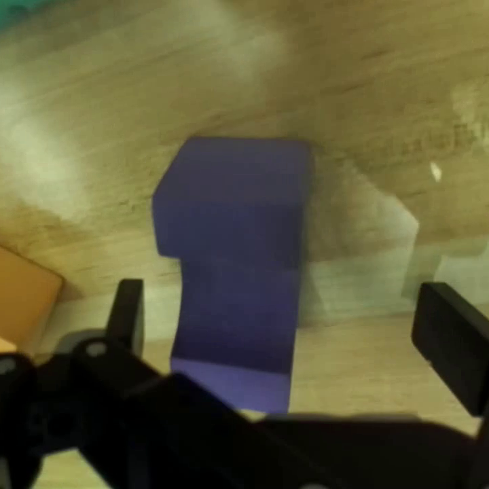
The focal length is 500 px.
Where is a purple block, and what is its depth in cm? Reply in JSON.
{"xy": [233, 348], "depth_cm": 14.6}
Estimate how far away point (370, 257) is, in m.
0.165
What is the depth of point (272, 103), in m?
0.144
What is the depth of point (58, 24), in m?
0.145
